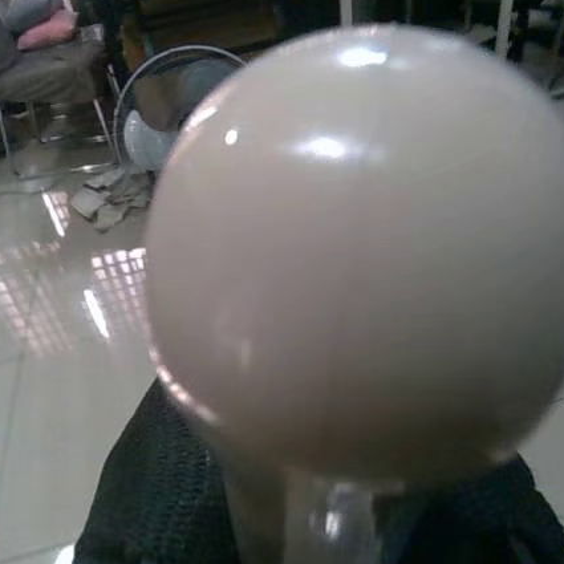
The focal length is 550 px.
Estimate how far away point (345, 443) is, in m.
0.056
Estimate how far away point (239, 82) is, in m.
0.062
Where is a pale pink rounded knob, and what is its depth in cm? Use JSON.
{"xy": [372, 251], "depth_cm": 5.2}
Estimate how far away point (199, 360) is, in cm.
5.9
